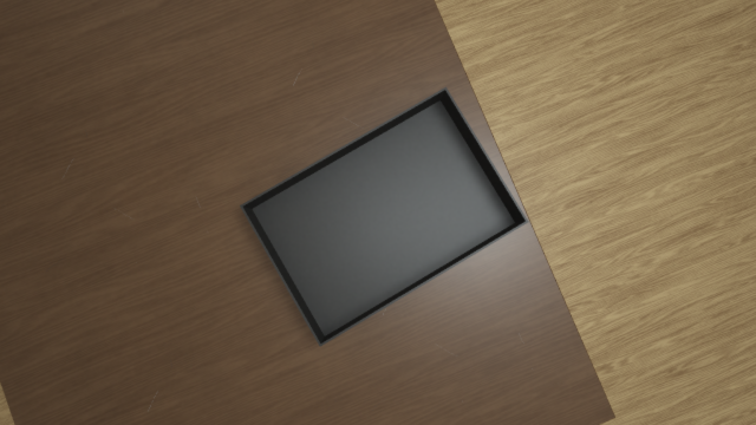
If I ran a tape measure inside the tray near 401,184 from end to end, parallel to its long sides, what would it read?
32.8 cm
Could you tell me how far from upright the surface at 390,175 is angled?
90°
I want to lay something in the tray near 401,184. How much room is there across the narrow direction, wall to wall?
21.7 cm
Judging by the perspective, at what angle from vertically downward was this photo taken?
4°
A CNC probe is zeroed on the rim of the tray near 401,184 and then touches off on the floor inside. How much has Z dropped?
4.5 cm
